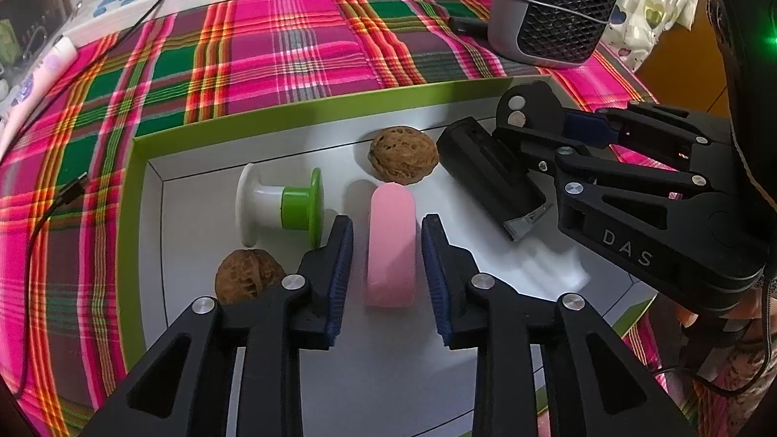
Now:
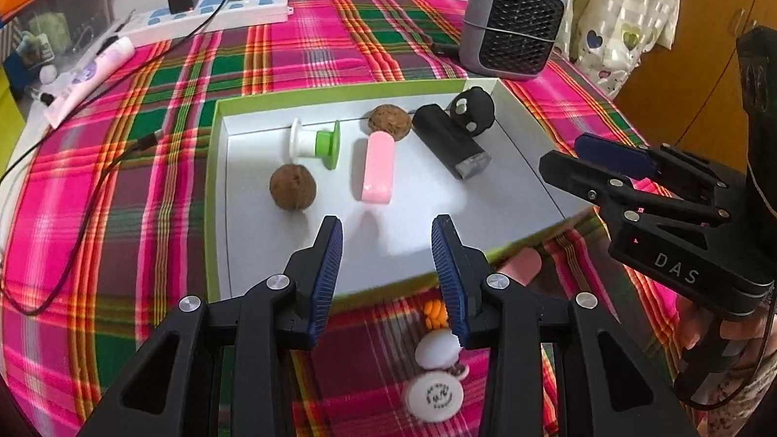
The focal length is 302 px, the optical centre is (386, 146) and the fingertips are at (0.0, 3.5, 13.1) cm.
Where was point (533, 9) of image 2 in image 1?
out of view
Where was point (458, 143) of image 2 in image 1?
[508, 186]
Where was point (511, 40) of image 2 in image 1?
[559, 19]
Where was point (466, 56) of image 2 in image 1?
[498, 37]
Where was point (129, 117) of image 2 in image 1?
[60, 149]
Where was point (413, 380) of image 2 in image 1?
out of view
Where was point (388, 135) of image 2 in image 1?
[402, 188]
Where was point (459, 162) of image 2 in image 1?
[511, 219]
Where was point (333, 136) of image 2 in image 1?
[310, 197]
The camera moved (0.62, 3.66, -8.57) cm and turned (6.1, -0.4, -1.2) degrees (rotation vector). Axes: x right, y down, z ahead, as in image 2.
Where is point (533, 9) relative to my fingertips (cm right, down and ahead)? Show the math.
In image 1: out of view, so can't triangulate
Depth by eye ~ 26.4 cm
Right of the camera ~ 15.3 cm
Down from the camera ~ -14.3 cm
From the fingertips = (right, down, depth) - fingertips = (15.3, -14.3, 26.4) - (0.0, 3.5, 13.1) = (15.3, -17.8, 13.3) cm
Between the fingers? no
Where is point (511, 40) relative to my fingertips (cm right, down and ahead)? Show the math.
In image 1: (559, 19)
Lens distortion: too large to triangulate
Depth by eye ~ 28.5 cm
Right of the camera ~ 13.1 cm
Down from the camera ~ -11.2 cm
From the fingertips = (right, down, depth) - fingertips = (13.1, -11.2, 28.5) - (0.0, 3.5, 13.1) = (13.1, -14.7, 15.4) cm
Between the fingers? no
